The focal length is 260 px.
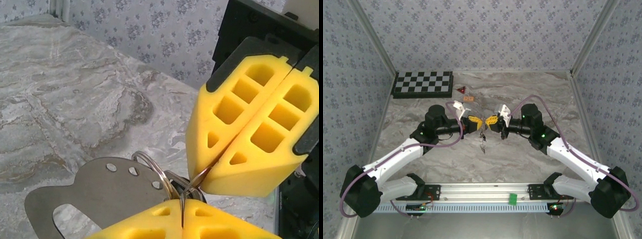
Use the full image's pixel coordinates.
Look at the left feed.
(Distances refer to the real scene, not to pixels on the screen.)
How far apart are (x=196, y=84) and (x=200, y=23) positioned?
17.7 cm

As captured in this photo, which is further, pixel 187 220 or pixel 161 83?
pixel 161 83

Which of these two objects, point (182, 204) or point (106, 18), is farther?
point (106, 18)

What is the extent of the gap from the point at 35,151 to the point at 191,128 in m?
0.34

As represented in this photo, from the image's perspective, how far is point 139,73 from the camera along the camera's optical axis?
648 millimetres

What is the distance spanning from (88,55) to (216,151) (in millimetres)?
600

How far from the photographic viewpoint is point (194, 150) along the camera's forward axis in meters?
0.11

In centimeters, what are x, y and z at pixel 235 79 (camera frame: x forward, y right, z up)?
(10.9, 3.3, 1.8)

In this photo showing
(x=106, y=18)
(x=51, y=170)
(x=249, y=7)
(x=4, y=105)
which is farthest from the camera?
(x=106, y=18)

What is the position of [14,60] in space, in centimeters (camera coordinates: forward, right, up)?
(54.0, -29.5, 12.1)

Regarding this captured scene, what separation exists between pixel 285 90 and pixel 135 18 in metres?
0.70

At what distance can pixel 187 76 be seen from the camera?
29.94 inches

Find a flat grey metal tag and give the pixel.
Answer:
(90, 198)

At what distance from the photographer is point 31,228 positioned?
0.31 meters

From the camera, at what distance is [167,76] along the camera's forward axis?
0.68 meters

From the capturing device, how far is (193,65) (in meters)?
0.74

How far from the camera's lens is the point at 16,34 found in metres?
0.61

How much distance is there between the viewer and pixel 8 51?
55.7 centimetres

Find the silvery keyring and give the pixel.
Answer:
[151,166]
